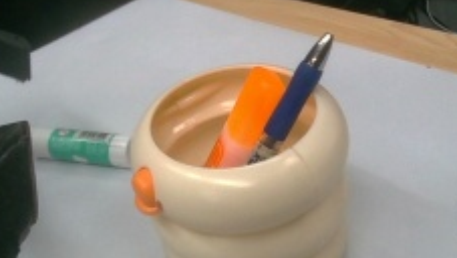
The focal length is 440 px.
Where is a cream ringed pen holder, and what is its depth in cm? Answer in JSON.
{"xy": [248, 220], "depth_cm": 17.4}
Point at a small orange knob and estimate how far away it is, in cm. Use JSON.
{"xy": [147, 204], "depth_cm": 18.8}
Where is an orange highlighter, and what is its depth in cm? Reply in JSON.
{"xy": [264, 89], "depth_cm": 21.5}
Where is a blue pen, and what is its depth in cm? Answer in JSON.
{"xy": [309, 71], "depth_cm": 19.6}
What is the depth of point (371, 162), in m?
0.294
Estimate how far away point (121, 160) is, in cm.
32.5
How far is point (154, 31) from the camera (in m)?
0.525
